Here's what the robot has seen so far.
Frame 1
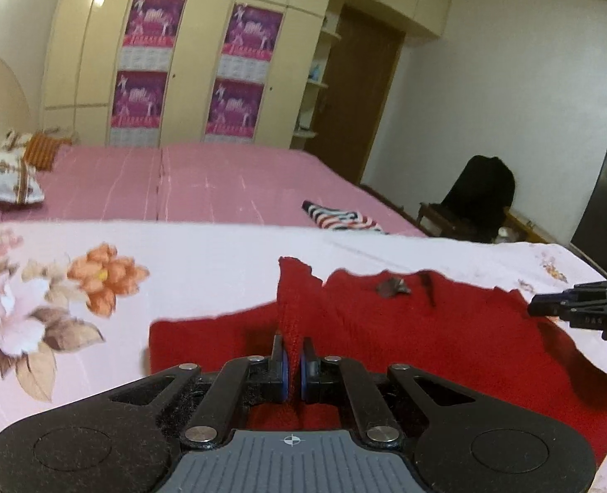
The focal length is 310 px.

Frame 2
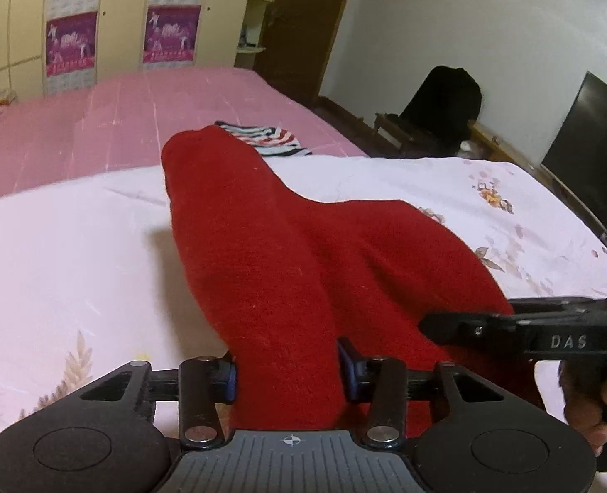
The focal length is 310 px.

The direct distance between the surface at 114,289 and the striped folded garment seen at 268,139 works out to 33.6 inches.
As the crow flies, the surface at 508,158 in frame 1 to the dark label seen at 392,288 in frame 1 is 99.2 inches.
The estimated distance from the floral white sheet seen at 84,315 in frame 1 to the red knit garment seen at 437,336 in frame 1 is 10.7 inches.
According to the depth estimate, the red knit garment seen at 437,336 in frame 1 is 9.0 inches from the camera.
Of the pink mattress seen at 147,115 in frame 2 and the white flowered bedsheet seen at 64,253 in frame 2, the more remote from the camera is the pink mattress.
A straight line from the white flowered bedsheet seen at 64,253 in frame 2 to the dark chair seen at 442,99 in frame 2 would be 96.4 inches long.
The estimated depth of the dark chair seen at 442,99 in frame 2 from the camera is 78.4 inches.
